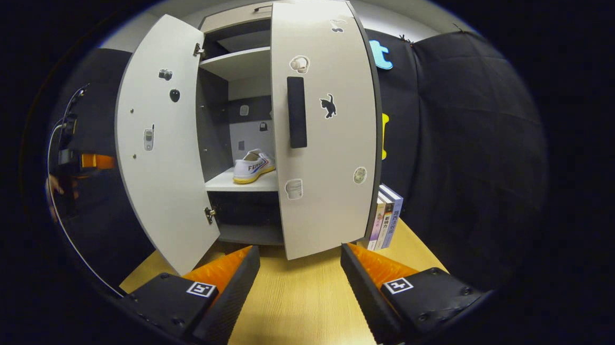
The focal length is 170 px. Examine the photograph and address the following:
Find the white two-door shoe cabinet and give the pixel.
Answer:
[242,56]

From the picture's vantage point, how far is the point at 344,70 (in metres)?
0.324

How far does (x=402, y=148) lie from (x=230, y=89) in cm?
101.2

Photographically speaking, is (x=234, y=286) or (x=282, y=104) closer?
(x=234, y=286)

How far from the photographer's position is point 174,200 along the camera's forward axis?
0.959 feet

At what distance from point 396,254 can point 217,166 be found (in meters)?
0.763

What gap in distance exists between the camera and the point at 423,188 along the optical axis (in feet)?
2.927

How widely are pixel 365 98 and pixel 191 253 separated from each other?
24.70 inches

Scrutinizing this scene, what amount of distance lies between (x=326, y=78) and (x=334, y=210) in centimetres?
35.6

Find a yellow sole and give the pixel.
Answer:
(246, 180)

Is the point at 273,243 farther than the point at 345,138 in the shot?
Yes

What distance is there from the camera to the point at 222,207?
1.781 feet

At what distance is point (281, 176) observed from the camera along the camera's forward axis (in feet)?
1.084

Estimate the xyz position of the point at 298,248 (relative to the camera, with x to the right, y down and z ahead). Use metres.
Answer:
(-0.021, 0.227, 0.400)

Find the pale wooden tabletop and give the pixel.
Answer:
(295, 310)

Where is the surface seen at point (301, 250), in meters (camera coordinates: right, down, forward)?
(-0.013, 0.234, 0.405)

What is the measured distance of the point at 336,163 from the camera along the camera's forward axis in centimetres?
37.7

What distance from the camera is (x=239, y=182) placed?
43.9 cm

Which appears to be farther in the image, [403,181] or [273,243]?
[403,181]

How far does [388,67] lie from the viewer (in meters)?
0.782
